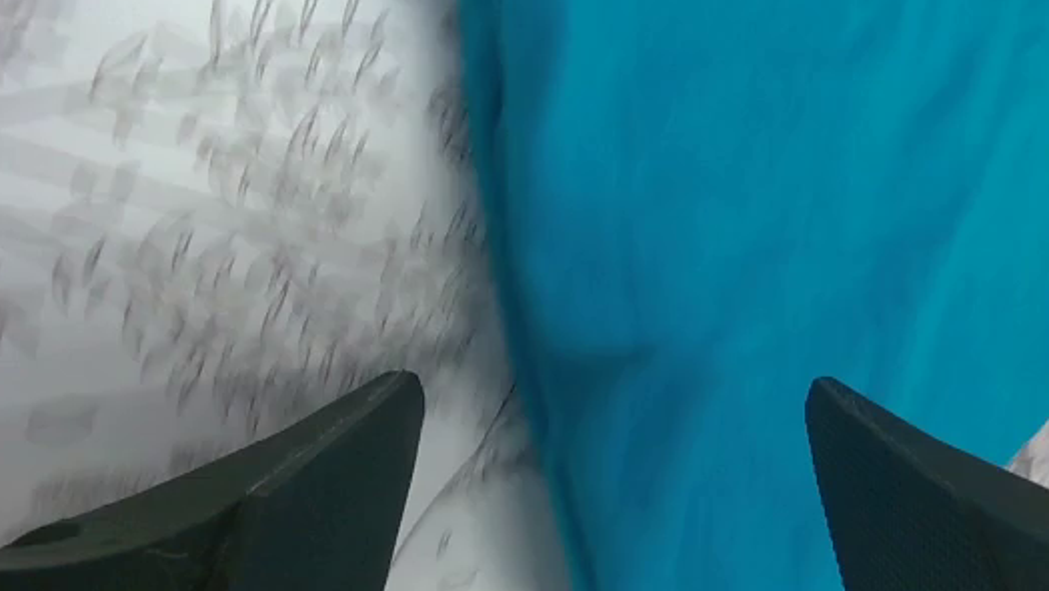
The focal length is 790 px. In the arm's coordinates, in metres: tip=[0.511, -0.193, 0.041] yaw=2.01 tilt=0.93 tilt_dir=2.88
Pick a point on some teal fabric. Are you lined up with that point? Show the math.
Teal fabric: at (769, 79)
Where the gripper would land, going straight down: (576, 379)
Offset right in the picture ≈ 0.053 m
Offset up in the picture ≈ 0.059 m
Picture right, in the arm's axes = (cos(yaw), sin(yaw)) = (cos(2.01), sin(2.01)) = (-0.425, 0.905)
Picture up, in the arm's axes = (-sin(yaw), cos(yaw)) = (-0.905, -0.425)
Move = offset right × picture right + offset up × picture up = 0.053 × (-0.425, 0.905) + 0.059 × (-0.905, -0.425) = (-0.076, 0.023) m
Target = tip + move = (0.511, -0.193) + (-0.076, 0.023) = (0.435, -0.170) m
Distance to move = √((-0.076)² + 0.023²) = 0.079 m
Lined up (within 0.02 m)? 0.079 ≥ 0.02, so no
